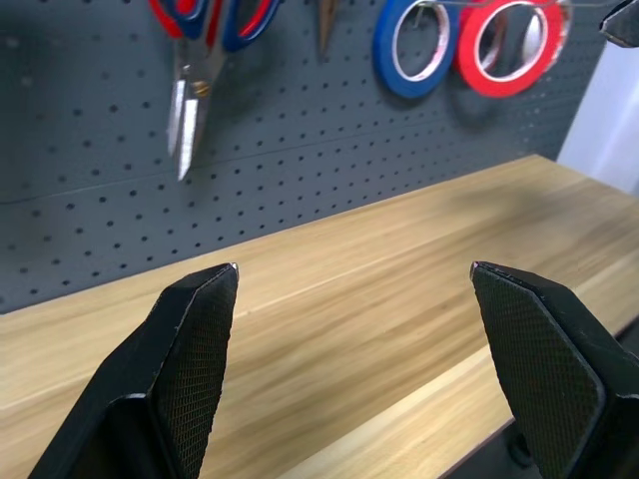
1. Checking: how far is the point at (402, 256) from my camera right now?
Somewhere near 0.423 m.
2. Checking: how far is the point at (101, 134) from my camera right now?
Somewhere near 0.300 m.
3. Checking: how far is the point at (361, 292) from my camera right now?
Somewhere near 0.377 m.
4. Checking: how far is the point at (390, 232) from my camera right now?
Somewhere near 0.458 m.
